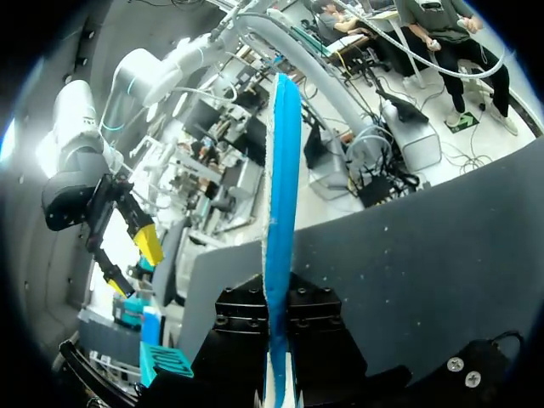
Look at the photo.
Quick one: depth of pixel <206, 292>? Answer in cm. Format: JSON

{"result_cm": 45.9}

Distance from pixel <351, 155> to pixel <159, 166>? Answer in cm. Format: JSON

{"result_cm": 133.6}

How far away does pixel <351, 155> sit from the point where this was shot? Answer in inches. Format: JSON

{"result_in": 33.1}

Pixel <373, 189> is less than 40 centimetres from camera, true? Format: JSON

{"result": false}

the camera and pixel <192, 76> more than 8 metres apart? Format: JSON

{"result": false}

